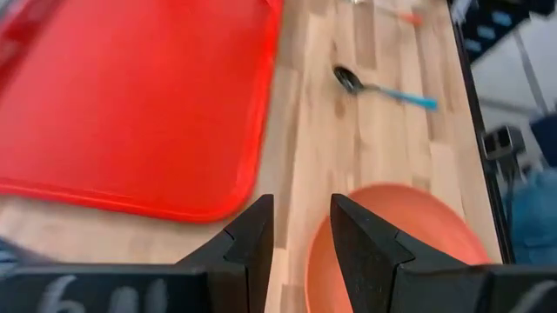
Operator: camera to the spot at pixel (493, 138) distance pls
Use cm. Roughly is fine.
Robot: 45 centimetres.
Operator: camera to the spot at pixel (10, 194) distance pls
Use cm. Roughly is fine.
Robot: 28 centimetres.
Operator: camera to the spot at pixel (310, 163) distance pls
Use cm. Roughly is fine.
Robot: 40 centimetres.
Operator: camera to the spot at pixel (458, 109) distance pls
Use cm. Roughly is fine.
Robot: 50 centimetres.
